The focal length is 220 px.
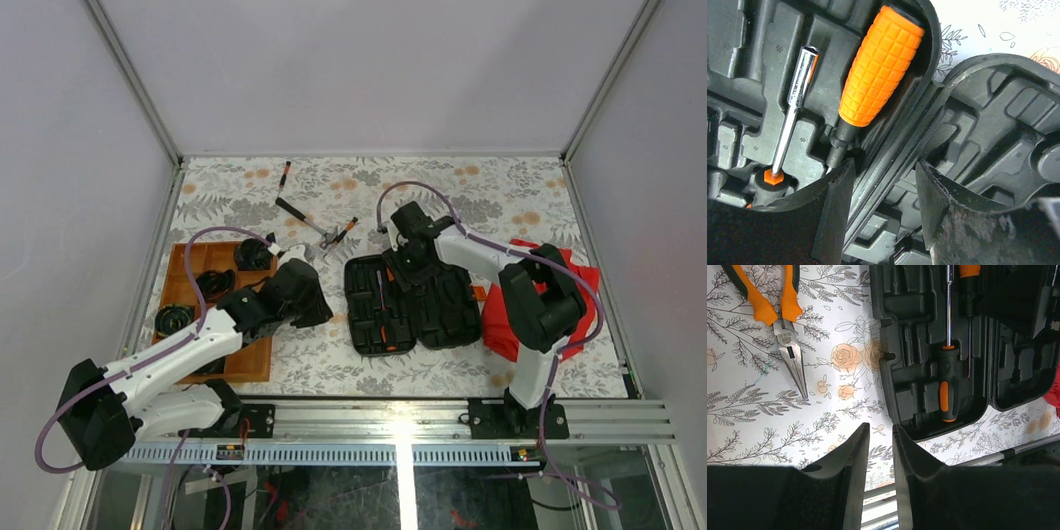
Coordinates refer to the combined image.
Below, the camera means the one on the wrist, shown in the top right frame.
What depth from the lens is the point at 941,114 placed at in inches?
4.86

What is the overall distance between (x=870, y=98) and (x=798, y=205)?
0.066 metres

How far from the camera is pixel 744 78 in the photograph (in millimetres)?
128

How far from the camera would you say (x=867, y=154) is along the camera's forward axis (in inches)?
5.60

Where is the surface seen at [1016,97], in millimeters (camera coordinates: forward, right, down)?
(131, 80, -23)

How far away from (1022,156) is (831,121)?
126 millimetres

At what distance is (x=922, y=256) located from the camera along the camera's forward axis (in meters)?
0.194

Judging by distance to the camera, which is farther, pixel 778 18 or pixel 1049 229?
pixel 778 18

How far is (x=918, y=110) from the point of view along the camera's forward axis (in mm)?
118

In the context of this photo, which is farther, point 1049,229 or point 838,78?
point 838,78

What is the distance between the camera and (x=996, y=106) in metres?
0.135

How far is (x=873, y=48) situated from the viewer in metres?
0.101

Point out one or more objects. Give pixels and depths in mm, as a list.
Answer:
- hinge ridge (883, 165): 141 mm
- steel-shafted driver (795, 105): 124 mm
- orange-handled driver (877, 66): 104 mm

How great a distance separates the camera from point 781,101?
0.127 m

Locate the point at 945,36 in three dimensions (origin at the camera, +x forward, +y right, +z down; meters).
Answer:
(0.127, 0.035, -0.058)

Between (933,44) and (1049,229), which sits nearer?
(1049,229)

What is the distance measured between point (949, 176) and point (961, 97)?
59 millimetres

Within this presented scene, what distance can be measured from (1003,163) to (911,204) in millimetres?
76
